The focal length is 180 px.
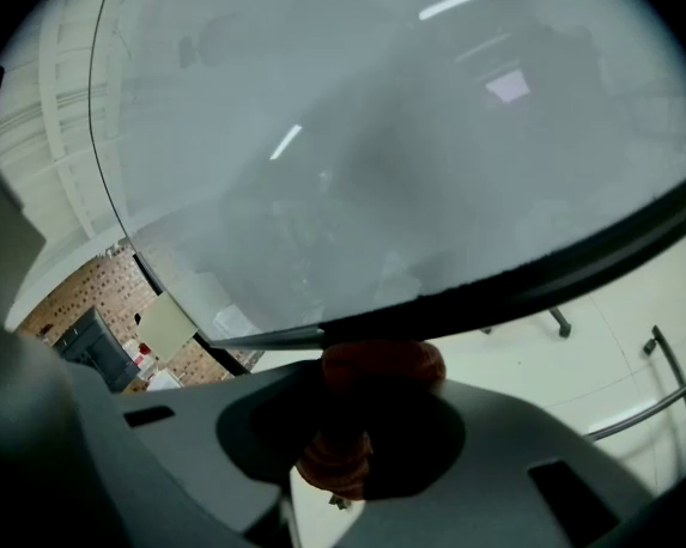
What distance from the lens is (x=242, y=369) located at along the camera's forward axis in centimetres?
45.6

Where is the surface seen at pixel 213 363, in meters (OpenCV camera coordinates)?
(-1.576, 1.111, 1.833)

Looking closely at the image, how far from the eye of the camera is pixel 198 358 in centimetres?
172.2

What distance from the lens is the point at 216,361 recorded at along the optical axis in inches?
73.25

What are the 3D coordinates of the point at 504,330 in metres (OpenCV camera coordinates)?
(0.765, 0.277, 0.681)

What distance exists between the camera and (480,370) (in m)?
0.656

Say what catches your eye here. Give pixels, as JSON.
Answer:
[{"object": "reddish-brown cloth", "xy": [376, 367]}]

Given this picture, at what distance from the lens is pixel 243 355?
87.23 inches

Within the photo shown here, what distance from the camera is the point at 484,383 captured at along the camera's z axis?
61.0 cm

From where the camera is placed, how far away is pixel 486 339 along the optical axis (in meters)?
0.727

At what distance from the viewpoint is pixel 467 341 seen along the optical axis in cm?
79.2
